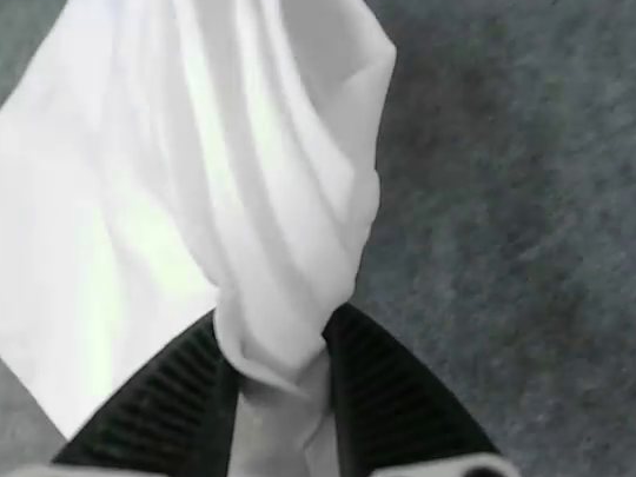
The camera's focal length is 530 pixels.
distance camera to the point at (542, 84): 18 centimetres.
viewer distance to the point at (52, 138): 18 centimetres.
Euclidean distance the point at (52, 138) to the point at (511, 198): 16 centimetres.
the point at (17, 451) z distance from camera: 21 centimetres.
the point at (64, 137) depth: 18 centimetres.
